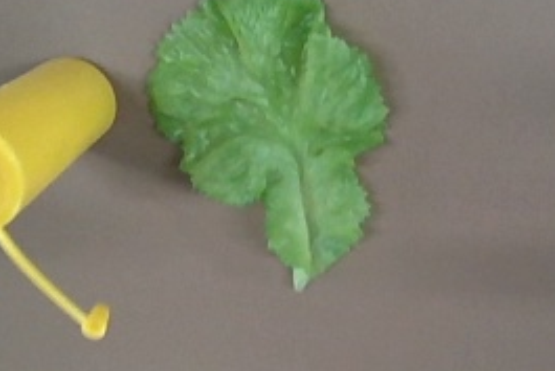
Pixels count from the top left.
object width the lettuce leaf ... 0.113 meters.
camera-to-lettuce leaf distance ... 0.416 meters.
